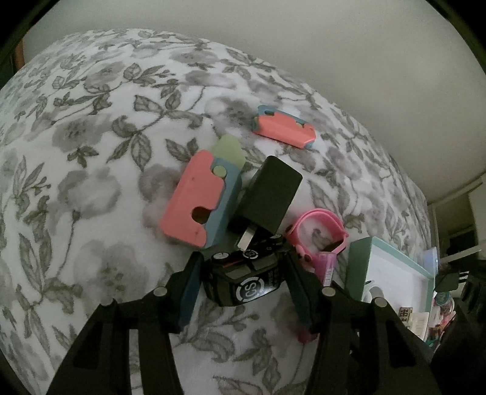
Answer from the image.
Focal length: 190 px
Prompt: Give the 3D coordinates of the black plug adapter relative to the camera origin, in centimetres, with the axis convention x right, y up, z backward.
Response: (1.5, 0.4, -11.9)

